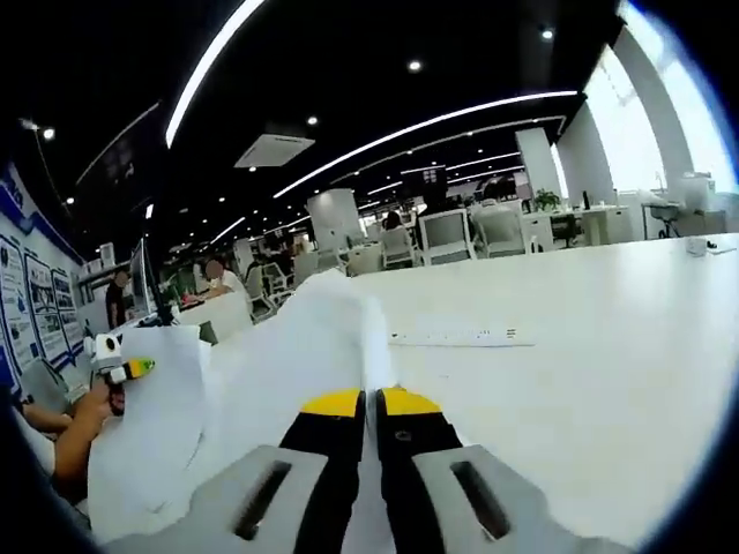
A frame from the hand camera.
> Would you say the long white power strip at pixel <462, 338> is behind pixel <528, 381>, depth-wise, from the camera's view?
yep
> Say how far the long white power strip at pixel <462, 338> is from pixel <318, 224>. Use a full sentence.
The estimated distance from pixel <318, 224> to the long white power strip at pixel <462, 338> is 565 cm.
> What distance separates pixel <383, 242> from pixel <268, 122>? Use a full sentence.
As the crow flies, pixel <383, 242> to pixel <268, 122> is 252 cm.
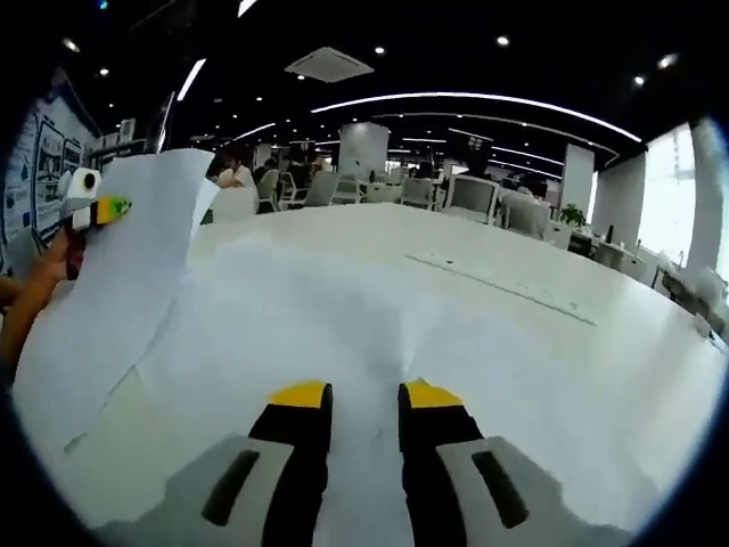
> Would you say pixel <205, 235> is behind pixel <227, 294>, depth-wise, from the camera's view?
yep
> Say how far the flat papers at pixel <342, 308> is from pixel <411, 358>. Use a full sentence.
The estimated distance from pixel <411, 358> to the flat papers at pixel <342, 308> is 8 cm.
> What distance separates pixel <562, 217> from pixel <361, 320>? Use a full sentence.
As the crow flies, pixel <562, 217> to pixel <361, 320> is 365 cm.
